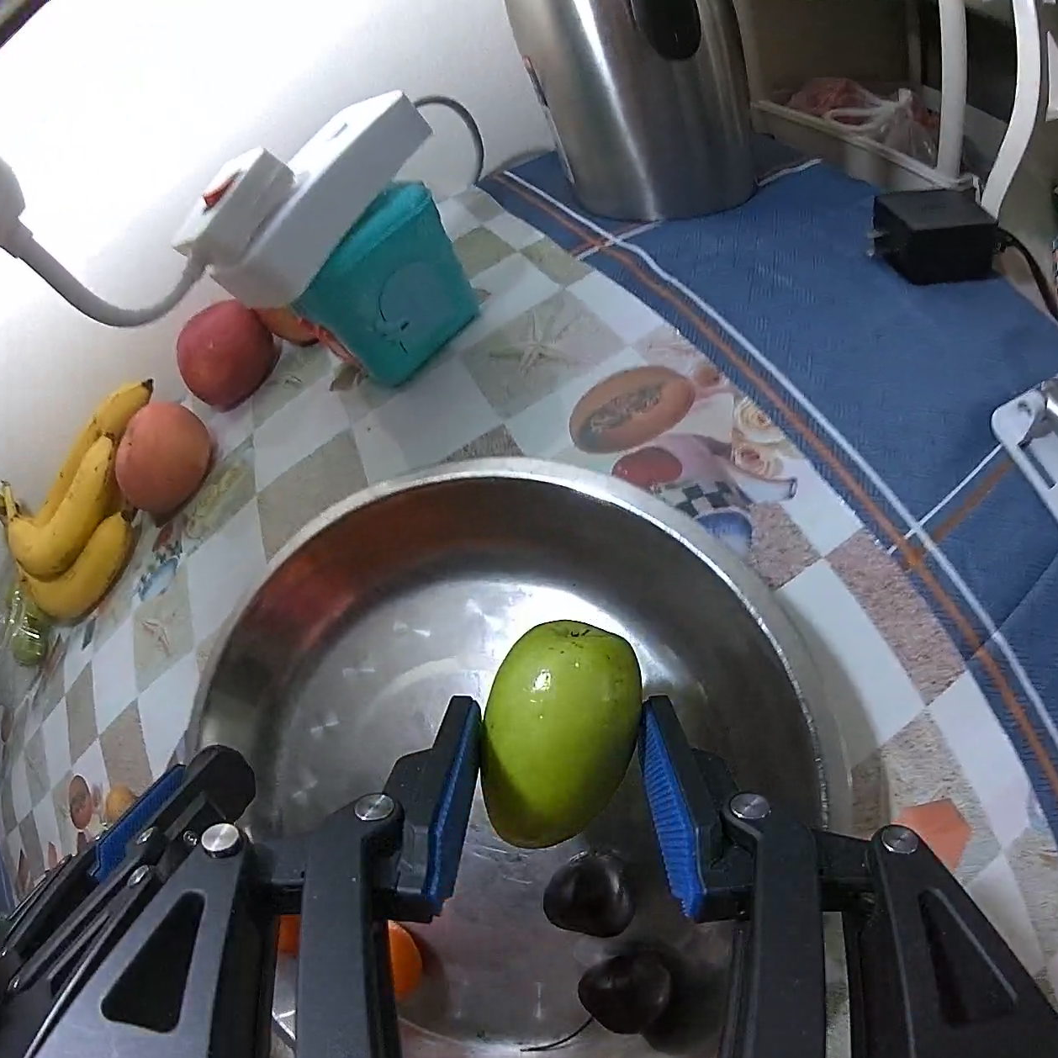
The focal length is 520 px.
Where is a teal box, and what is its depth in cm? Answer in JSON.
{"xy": [395, 293], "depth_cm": 20.5}
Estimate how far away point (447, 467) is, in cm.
17.3
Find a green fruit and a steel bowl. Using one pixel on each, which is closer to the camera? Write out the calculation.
Green fruit: pixel (563, 707), depth ≈ 10.6 cm
Steel bowl: pixel (395, 605), depth ≈ 19.4 cm
Compare the depths: 10.6 < 19.4
Closer: green fruit
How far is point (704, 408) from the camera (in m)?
0.189
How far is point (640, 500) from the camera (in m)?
0.147
